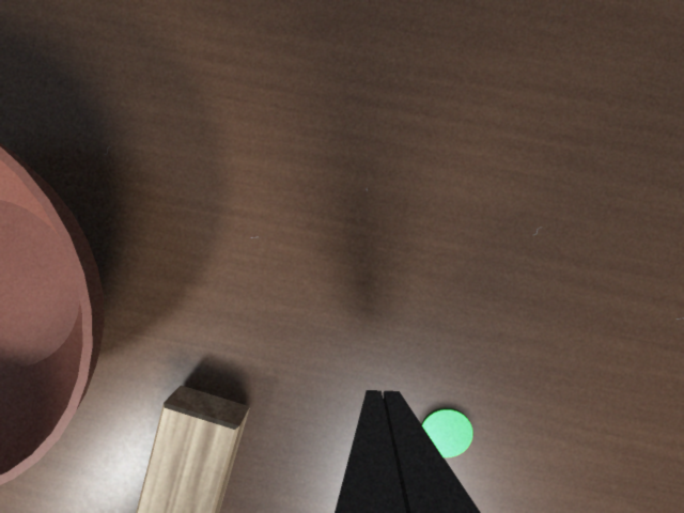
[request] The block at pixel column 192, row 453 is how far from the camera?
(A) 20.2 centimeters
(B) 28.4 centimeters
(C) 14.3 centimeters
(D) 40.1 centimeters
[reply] C
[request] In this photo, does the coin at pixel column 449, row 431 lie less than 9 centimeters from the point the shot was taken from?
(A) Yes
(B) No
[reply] B
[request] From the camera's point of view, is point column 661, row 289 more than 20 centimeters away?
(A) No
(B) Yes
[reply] A
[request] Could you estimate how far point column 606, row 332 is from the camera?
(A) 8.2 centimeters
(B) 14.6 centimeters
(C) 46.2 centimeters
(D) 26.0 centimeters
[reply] B
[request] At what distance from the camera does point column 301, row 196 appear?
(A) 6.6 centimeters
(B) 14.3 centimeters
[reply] B
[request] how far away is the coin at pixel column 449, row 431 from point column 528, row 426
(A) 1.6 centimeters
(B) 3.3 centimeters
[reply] B
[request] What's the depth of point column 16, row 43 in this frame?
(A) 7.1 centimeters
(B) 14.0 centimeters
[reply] B
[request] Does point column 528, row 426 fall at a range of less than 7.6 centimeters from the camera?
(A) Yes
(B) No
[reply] B
